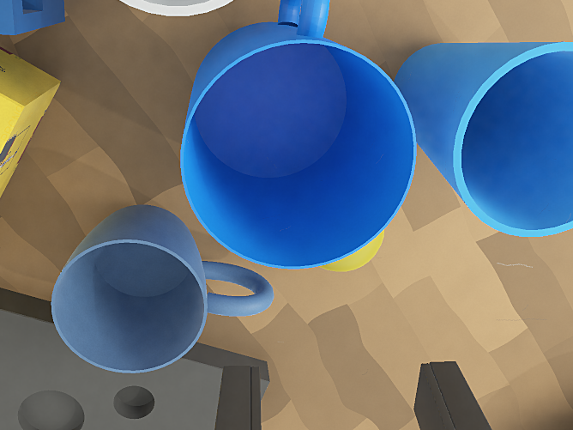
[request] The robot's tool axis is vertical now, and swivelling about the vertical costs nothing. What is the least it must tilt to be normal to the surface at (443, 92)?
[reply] 84 deg
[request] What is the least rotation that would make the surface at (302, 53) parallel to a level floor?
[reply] 0 deg
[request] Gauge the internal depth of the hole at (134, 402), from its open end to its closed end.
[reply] 1.1 cm
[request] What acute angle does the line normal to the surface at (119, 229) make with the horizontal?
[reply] 3 deg
